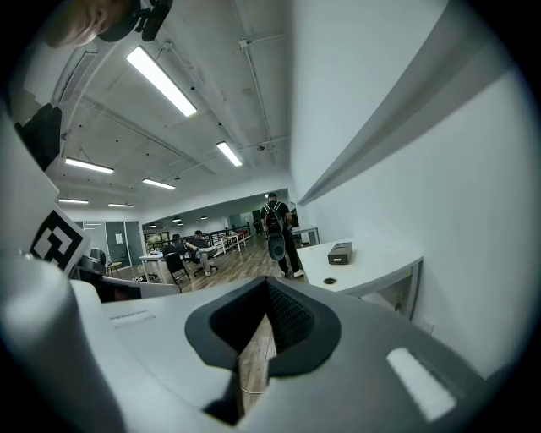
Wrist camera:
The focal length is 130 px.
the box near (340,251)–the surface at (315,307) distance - 0.80 m
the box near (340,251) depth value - 0.72 m
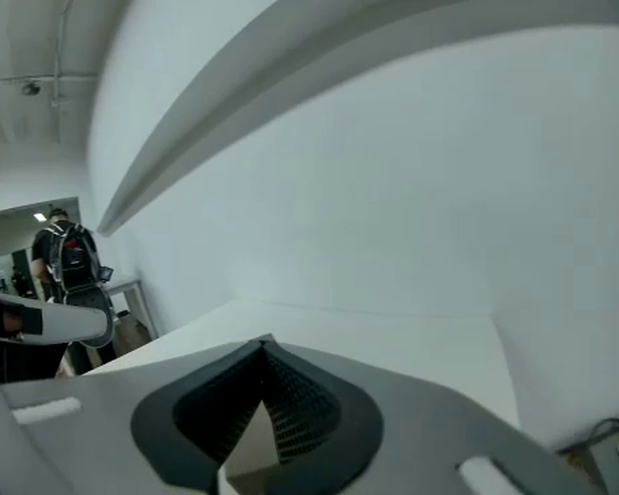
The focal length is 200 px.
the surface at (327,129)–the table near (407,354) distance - 0.53 m
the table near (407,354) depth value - 0.36 m
